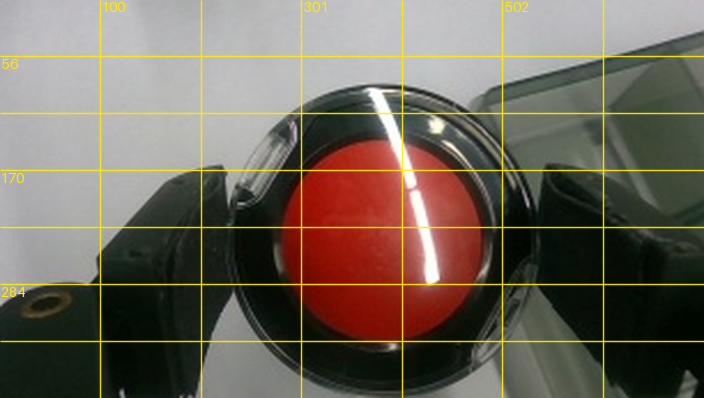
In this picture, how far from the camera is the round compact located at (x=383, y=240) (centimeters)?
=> 8.8 cm.
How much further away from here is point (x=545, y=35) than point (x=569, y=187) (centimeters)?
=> 11.4 cm.
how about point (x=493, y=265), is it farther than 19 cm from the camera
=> Nope.
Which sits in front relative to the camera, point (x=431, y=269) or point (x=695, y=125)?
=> Point (x=431, y=269).
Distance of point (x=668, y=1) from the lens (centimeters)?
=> 21.1 cm.
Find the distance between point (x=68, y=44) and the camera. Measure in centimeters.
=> 18.9 cm.
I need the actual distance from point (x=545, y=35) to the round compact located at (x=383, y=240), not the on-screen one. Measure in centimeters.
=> 15.3 cm.
